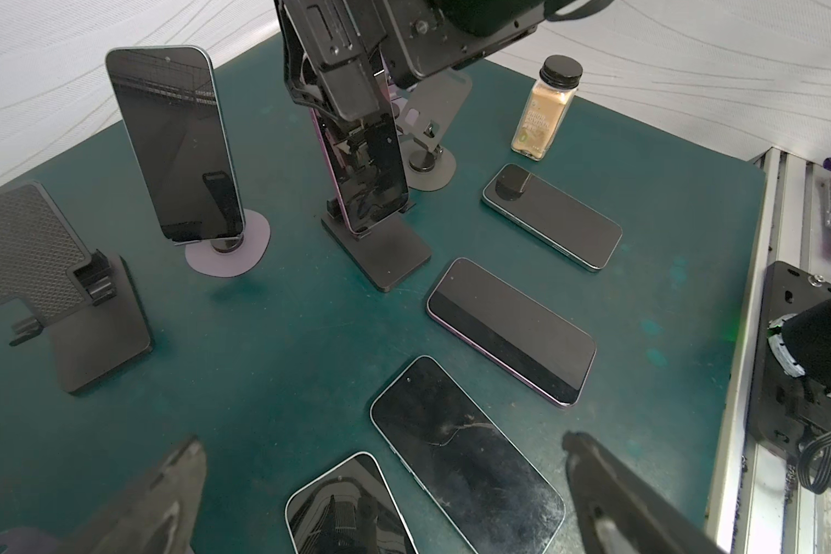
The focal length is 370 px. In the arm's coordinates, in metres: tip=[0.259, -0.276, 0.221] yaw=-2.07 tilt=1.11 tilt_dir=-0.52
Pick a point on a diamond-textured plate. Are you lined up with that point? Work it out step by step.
Diamond-textured plate: at (4, 234)
Going straight down, the gripper lands at: (372, 512)
Offset right in the image ≈ -0.260 m
Offset up in the image ≈ 0.149 m
Image right, in the arm's axes = (cos(yaw), sin(yaw)) = (cos(-2.07), sin(-2.07)) = (-0.479, -0.878)
Image up, in the arm's axes = (-sin(yaw), cos(yaw)) = (0.878, -0.479)
Move = offset right × image right + offset up × image up = -0.260 × (-0.479, -0.878) + 0.149 × (0.878, -0.479) = (0.255, 0.157) m
New position = tip + move = (0.259, -0.276) + (0.255, 0.157) = (0.514, -0.119) m
Length of the move = √(0.255² + 0.157²) = 0.299 m
Lined up (within 0.02 m)? 0.299 ≥ 0.02, so no
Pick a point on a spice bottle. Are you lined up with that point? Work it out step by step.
Spice bottle: at (552, 91)
Going straight down, the gripper lands at: (372, 512)
Offset right in the image ≈ 0.195 m
Offset up in the image ≈ 0.350 m
Image right, in the arm's axes = (cos(yaw), sin(yaw)) = (cos(-2.07), sin(-2.07)) = (-0.479, -0.878)
Image up, in the arm's axes = (-sin(yaw), cos(yaw)) = (0.878, -0.479)
Move = offset right × image right + offset up × image up = 0.195 × (-0.479, -0.878) + 0.350 × (0.878, -0.479) = (0.214, -0.339) m
New position = tip + move = (0.259, -0.276) + (0.214, -0.339) = (0.473, -0.615) m
Length of the move = √(0.214² + (-0.339)²) = 0.401 m
Lined up (within 0.02 m)? 0.401 ≥ 0.02, so no
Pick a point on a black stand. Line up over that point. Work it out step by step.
Black stand: at (388, 252)
Going straight down, the gripper lands at: (372, 512)
Offset right in the image ≈ 0.015 m
Offset up in the image ≈ 0.209 m
Image right, in the arm's axes = (cos(yaw), sin(yaw)) = (cos(-2.07), sin(-2.07)) = (-0.479, -0.878)
Image up, in the arm's axes = (-sin(yaw), cos(yaw)) = (0.878, -0.479)
Move = offset right × image right + offset up × image up = 0.015 × (-0.479, -0.878) + 0.209 × (0.878, -0.479) = (0.176, -0.113) m
New position = tip + move = (0.259, -0.276) + (0.176, -0.113) = (0.435, -0.389) m
Length of the move = √(0.176² + (-0.113)²) = 0.209 m
Lined up already (within 0.02 m)? 0.209 ≥ 0.02, so no
